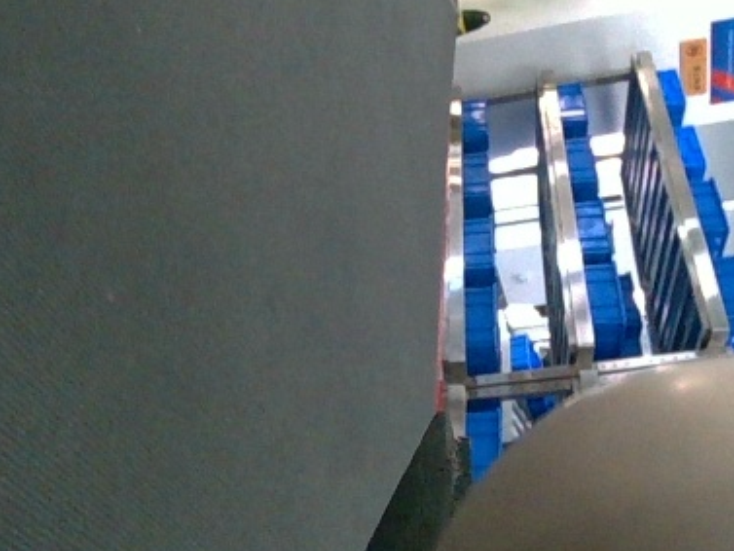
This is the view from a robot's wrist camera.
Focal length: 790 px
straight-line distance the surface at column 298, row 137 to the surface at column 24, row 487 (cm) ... 32.1
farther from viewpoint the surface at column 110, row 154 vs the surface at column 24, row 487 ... surface at column 110, row 154
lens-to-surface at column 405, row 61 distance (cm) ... 89.3
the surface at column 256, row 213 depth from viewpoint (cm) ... 43.4
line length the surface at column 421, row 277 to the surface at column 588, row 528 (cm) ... 74.2
